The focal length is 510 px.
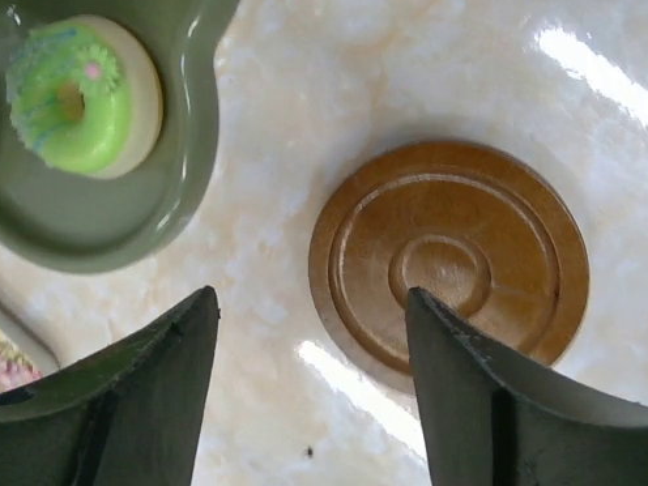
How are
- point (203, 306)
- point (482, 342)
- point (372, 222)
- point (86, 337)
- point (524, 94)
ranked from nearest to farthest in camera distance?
point (482, 342), point (203, 306), point (524, 94), point (372, 222), point (86, 337)

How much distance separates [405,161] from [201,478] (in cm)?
21.6

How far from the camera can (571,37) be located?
17.6cm

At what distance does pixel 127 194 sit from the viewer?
24.6 cm

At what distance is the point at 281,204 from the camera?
0.753 feet

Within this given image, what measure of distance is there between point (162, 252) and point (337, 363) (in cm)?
10.3

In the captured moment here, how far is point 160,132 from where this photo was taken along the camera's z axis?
0.23 meters

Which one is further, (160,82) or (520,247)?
(160,82)

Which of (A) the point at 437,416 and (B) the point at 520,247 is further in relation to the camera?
(B) the point at 520,247

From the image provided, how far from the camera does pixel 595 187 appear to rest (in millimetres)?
187

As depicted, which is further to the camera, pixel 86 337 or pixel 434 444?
pixel 86 337

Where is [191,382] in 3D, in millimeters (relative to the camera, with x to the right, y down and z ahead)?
(-30, 32, 118)

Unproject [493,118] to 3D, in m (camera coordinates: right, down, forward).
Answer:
(0.064, -0.047, 0.192)

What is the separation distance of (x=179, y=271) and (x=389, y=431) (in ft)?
0.42

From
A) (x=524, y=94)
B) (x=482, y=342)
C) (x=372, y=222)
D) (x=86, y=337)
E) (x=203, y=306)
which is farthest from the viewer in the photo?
(x=86, y=337)

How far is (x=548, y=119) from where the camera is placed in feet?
0.61

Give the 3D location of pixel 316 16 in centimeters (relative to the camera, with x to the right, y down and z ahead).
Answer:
(-0.3, -9.1, 20.2)

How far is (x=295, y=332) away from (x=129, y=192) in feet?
0.34

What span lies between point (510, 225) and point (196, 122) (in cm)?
13.5

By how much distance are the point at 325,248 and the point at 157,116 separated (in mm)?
92

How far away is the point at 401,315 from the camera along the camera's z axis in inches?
8.62

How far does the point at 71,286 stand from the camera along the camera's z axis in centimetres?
28.4

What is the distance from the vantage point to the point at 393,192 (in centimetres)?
20.4
